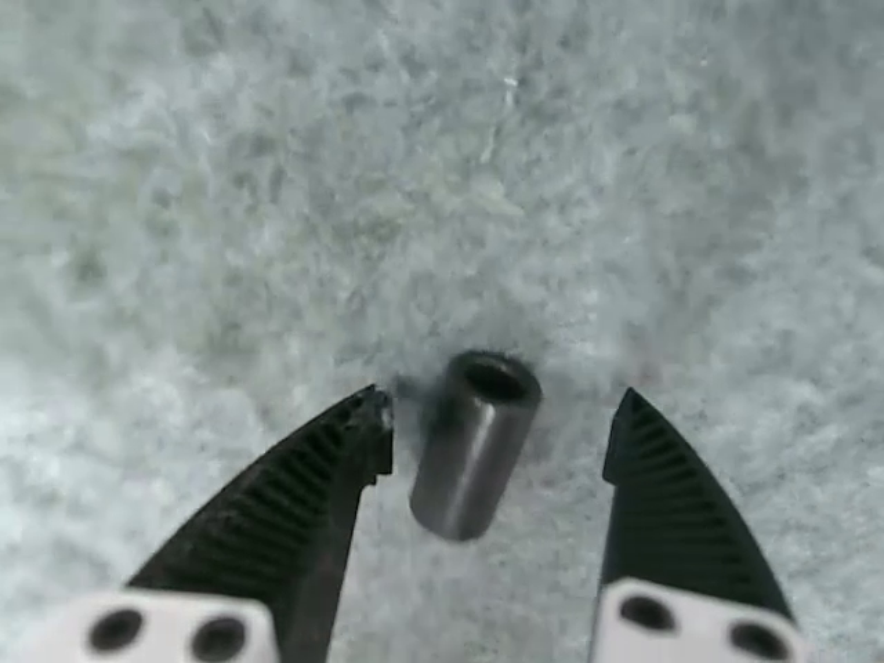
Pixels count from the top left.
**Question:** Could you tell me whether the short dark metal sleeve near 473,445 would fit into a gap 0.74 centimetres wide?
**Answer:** no

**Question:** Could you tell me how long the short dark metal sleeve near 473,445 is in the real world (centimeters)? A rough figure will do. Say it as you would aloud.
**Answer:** four centimetres

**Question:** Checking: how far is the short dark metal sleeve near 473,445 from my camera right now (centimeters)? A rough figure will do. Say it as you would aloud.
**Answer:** eleven centimetres

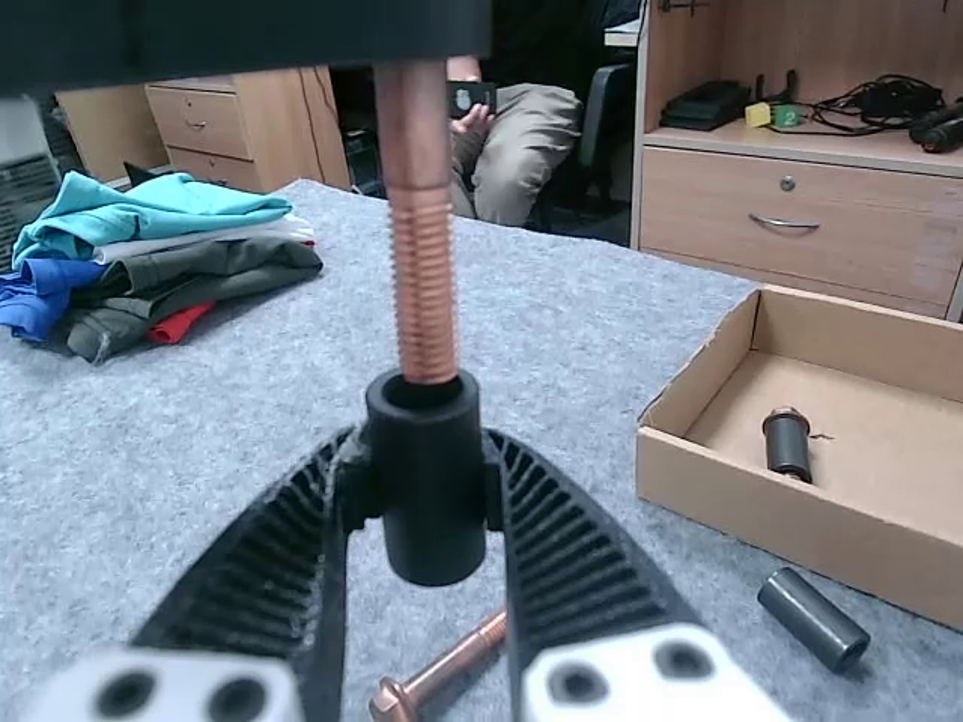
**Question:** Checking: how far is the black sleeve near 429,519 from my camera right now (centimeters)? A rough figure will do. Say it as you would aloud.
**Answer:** twelve centimetres

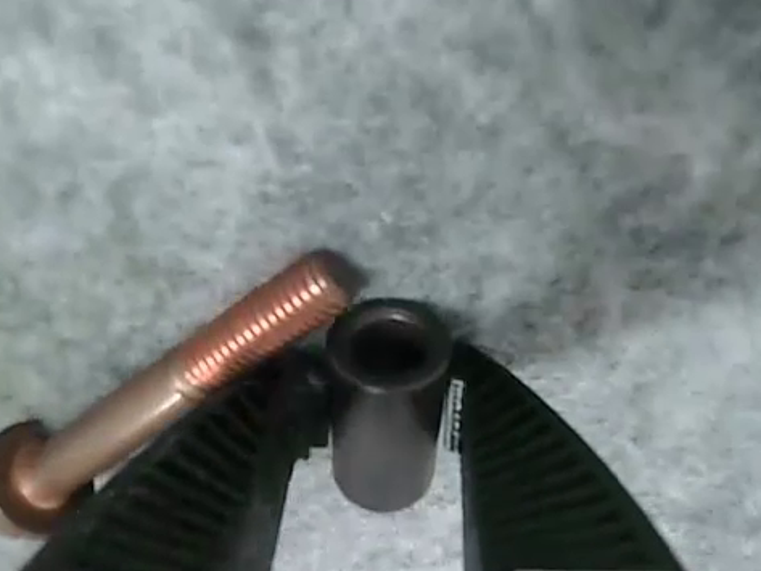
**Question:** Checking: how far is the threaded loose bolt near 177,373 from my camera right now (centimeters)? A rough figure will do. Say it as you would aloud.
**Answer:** eleven centimetres

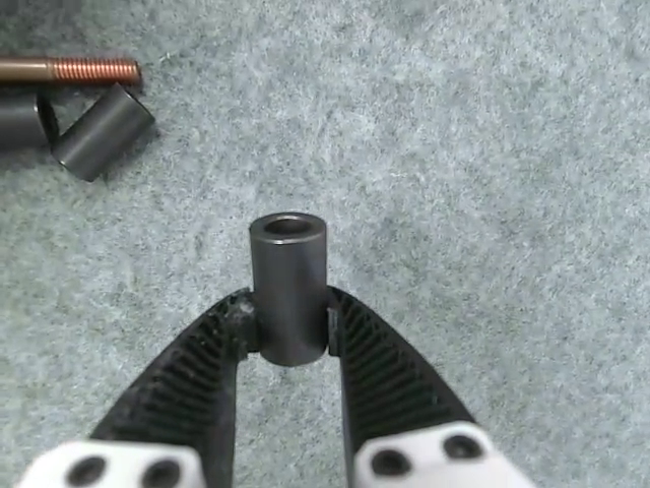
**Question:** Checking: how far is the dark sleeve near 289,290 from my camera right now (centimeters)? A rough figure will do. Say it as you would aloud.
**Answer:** eleven centimetres

